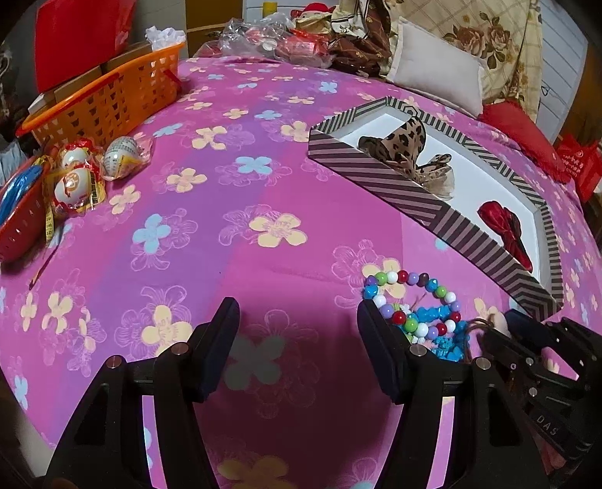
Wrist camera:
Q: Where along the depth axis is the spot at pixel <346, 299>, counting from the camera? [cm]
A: The depth is 15.8 centimeters.
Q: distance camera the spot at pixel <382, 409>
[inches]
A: About 4.5 inches.
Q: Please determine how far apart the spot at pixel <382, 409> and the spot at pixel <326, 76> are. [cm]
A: Roughly 62.9 centimeters.
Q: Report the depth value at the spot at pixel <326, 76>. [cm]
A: Around 47.8 centimeters.
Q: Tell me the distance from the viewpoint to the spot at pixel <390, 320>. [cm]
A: Somewhere near 13.6 centimeters.
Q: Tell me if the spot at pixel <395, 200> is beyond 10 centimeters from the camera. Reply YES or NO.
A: YES.
